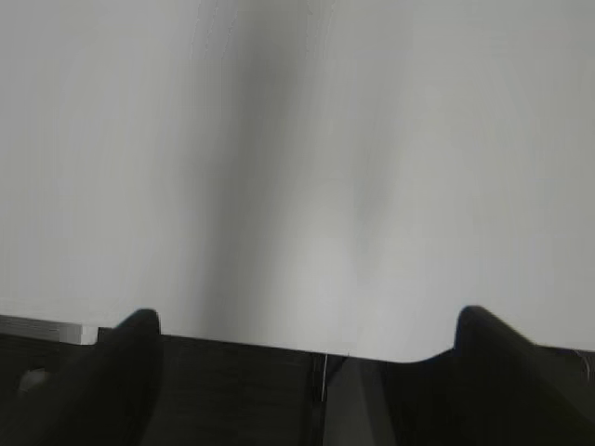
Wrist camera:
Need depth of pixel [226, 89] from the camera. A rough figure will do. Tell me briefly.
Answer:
Looks like 13 inches.
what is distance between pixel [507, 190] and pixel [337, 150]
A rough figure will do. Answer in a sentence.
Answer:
It comes to 5 inches.
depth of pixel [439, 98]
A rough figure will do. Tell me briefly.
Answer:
Close to 13 inches.
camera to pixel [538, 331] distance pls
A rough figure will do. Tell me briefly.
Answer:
13 inches from the camera.
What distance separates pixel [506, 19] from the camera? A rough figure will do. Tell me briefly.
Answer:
About 12 inches.
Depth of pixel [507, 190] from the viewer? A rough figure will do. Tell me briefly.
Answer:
Approximately 13 inches.
